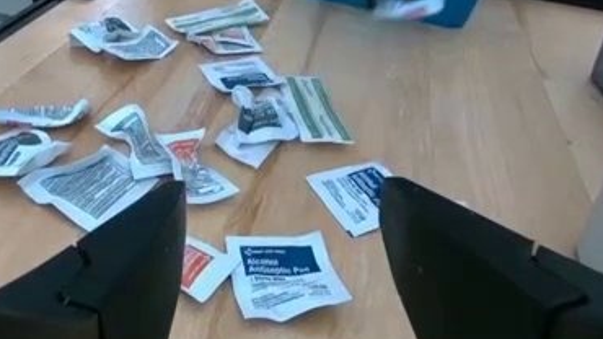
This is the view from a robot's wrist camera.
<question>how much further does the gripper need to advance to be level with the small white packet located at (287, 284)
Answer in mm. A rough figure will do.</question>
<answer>Approximately 102mm</answer>
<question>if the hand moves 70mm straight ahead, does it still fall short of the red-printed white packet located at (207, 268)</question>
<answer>Yes</answer>
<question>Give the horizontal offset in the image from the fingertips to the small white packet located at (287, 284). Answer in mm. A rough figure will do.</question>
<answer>Right 15mm</answer>
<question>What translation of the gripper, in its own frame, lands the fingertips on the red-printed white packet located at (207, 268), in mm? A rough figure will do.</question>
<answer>Left 22mm, down 100mm, forward 107mm</answer>
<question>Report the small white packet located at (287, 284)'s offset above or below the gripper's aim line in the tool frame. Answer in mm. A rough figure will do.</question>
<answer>Down 105mm</answer>
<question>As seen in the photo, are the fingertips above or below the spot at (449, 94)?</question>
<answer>Below</answer>
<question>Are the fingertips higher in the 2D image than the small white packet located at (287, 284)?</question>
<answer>Yes</answer>
